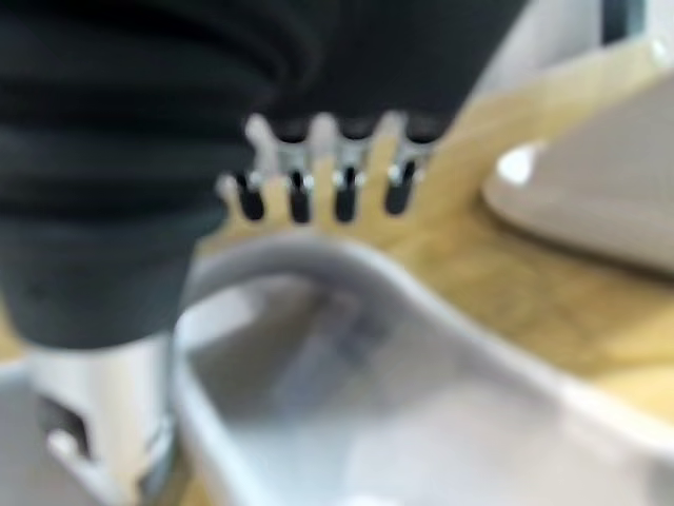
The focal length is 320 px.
I'd like to know which is nearer the camera: the spot at pixel (196, 405) or the spot at pixel (141, 325). Reply in plain English.
Answer: The spot at pixel (196, 405) and the spot at pixel (141, 325) differ in depth, and the closer of them is the spot at pixel (141, 325).
From the spot at pixel (141, 325), how far is the spot at pixel (253, 466)? Reply in plain English.
Answer: The vector from the spot at pixel (141, 325) to the spot at pixel (253, 466) has a length of 66 mm.
Give the depth of the spot at pixel (581, 367) relative to the camera. Reply in plain English.
Answer: The distance between the lens and the spot at pixel (581, 367) is 116 mm.
